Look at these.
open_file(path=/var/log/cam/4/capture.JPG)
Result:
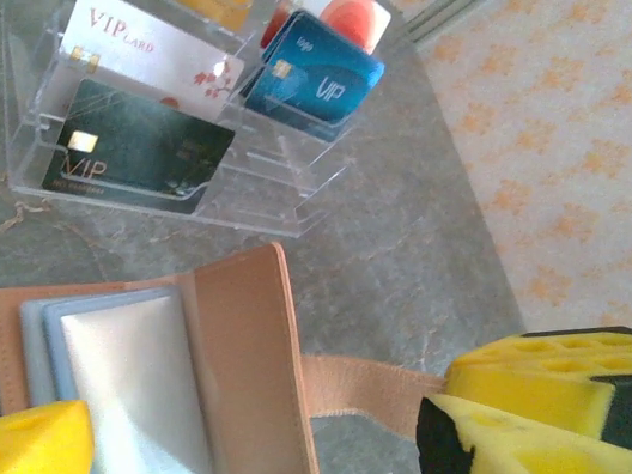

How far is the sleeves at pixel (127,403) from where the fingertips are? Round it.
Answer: 4 inches, roughly.
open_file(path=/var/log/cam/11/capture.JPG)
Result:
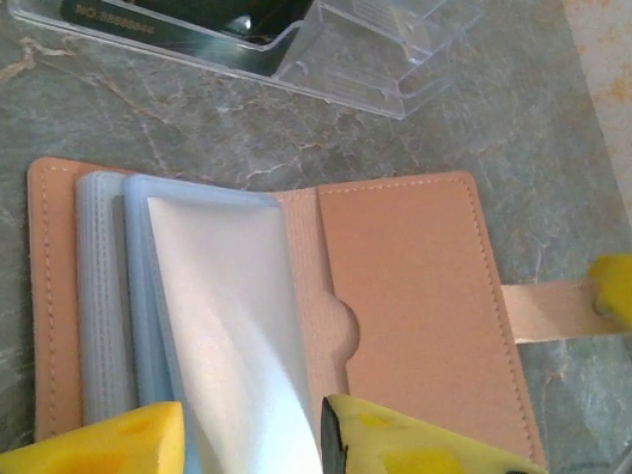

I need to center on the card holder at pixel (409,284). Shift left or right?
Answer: Hmm, right.
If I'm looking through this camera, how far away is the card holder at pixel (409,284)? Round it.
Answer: Looks like 6 inches.
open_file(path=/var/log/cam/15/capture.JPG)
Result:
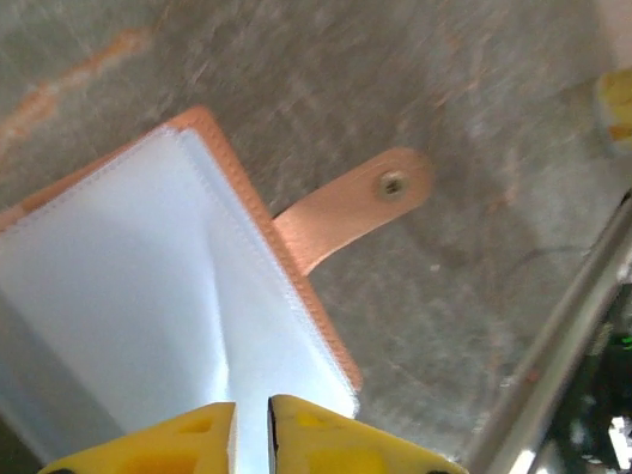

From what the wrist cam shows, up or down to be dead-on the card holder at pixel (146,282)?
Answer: Up, in its own frame.
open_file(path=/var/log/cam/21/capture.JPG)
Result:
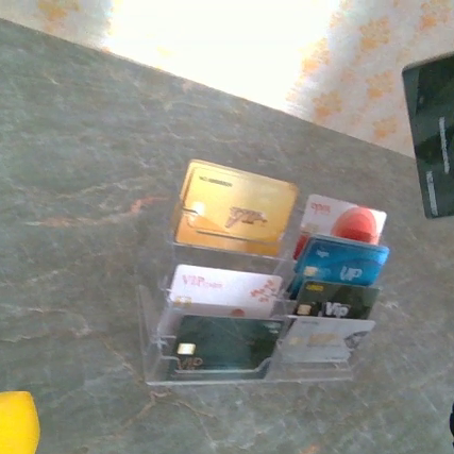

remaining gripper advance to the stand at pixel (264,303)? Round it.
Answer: Roughly 8 inches ahead of the tips.
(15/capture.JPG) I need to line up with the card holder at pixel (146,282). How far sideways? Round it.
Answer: 1 inch left to line up with the card holder at pixel (146,282).
